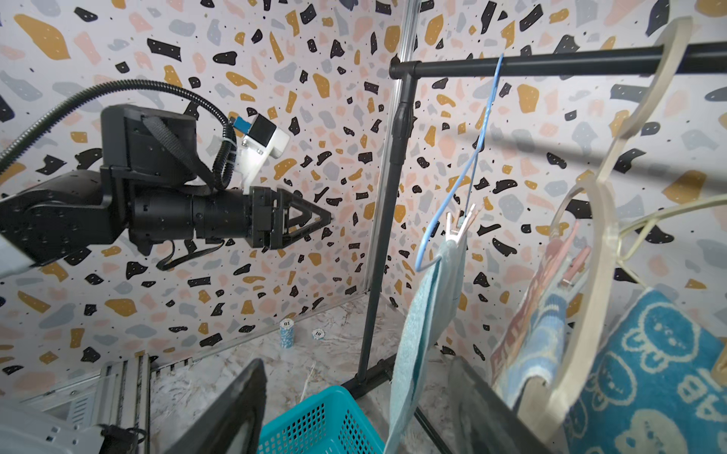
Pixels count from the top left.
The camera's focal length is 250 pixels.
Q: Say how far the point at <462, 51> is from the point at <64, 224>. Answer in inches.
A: 31
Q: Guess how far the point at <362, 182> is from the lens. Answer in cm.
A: 88
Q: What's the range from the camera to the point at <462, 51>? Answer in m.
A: 0.65
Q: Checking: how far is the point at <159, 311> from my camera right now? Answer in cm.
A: 65
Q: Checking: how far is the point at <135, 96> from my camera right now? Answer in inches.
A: 20
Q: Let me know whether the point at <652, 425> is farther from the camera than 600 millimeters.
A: nope
